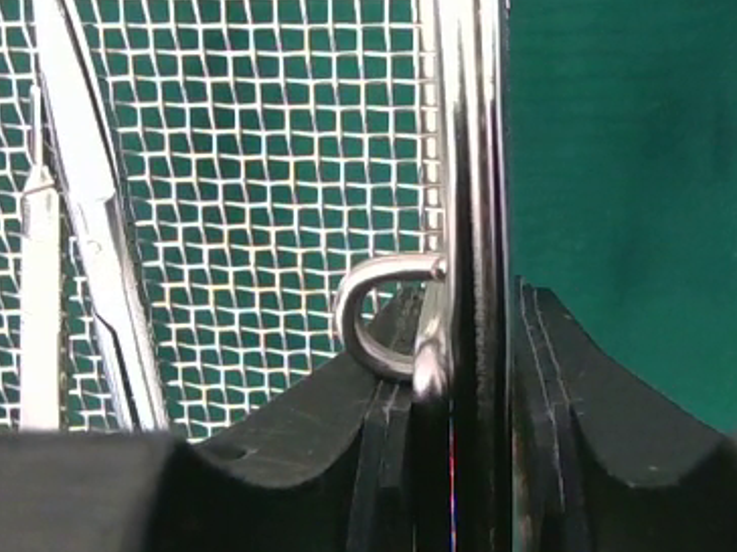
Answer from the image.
How far apart, point to point, are the spot at column 150, row 261 and the spot at column 535, row 245?
(A) 8.5 centimeters
(B) 16.0 centimeters
A
Distance of the spot at column 622, row 152 from the lens?
(A) 32.1 centimeters
(B) 9.0 centimeters
(C) 17.0 centimeters
C
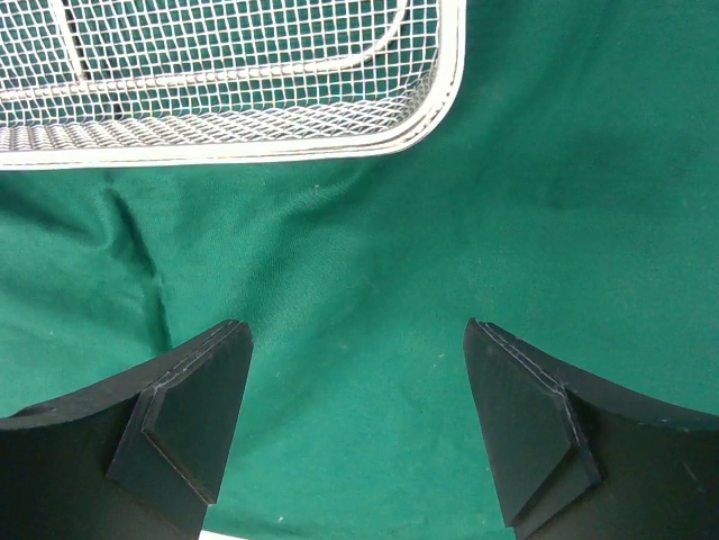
How far apart, point to point, are the spot at column 524, row 444 and the spot at column 76, row 224?
(A) 11.1 centimeters
(B) 24.4 centimeters
B
Distance of the spot at column 265, row 27 from the lens?
(A) 7.6 centimeters
(B) 17.9 centimeters
(C) 11.7 centimeters
(D) 27.4 centimeters
B
